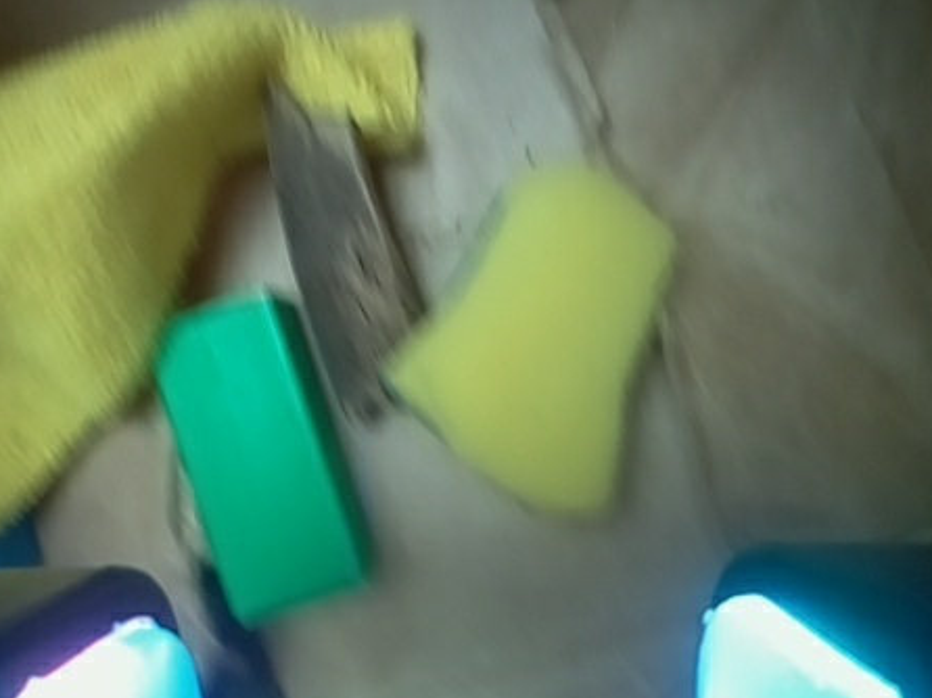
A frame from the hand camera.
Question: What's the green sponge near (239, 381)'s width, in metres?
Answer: It measures about 0.030 m.

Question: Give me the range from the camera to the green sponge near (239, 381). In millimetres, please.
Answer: The depth is 138 mm.

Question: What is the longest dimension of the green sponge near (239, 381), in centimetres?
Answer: I'd say 6.2 cm.

